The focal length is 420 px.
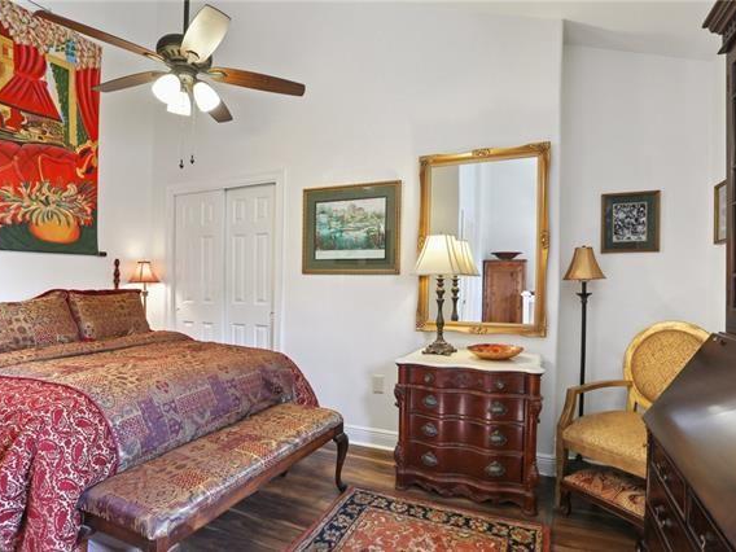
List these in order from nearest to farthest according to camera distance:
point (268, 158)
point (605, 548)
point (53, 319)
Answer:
point (605, 548), point (53, 319), point (268, 158)

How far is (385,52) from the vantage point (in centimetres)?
316

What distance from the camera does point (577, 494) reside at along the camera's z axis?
2267mm

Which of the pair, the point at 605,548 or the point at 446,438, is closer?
the point at 605,548

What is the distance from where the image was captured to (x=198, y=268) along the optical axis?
412cm

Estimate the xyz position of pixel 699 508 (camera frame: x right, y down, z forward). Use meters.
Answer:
(0.77, 0.54, 0.97)

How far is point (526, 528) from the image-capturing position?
2.08 m

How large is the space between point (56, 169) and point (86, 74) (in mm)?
878

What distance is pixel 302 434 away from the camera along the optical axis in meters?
2.11

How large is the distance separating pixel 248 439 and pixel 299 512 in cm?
59

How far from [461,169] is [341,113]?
1.09 metres

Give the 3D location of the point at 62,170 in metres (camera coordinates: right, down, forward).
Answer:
(-2.47, -0.86, 3.48)

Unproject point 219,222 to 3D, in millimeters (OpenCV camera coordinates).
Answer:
(-1382, -501, 3980)

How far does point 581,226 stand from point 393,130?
1486 millimetres

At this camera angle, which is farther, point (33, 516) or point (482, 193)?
point (482, 193)

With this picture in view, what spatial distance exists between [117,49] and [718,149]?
4731 mm

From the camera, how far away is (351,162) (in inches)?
130

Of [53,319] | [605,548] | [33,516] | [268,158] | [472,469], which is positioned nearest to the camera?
[33,516]

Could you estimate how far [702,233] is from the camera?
2.54m

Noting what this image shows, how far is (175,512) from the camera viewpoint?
144 centimetres

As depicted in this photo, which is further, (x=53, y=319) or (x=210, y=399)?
(x=53, y=319)

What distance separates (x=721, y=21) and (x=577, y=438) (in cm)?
183

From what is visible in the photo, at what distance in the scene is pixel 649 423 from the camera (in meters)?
1.39
